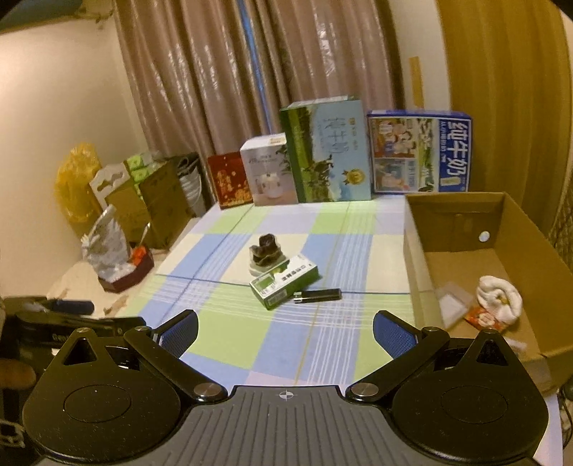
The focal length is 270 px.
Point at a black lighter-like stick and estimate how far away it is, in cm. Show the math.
Position in the image: (318, 296)
Edge pixels: (292, 297), (341, 294)
Size in pixels = √((341 - 292)² + (297 - 294)²) = 49 px
Physical size ≈ 8.5 cm
Distance from the camera = focal length × physical size / size in pixels = 270 × 8.5 / 49 = 46.8 cm
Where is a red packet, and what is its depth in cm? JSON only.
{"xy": [485, 318], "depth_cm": 30.6}
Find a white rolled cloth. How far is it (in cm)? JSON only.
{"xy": [500, 296], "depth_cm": 29.7}
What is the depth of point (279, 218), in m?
0.694
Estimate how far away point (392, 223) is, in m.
0.579
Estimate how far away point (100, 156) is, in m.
1.487
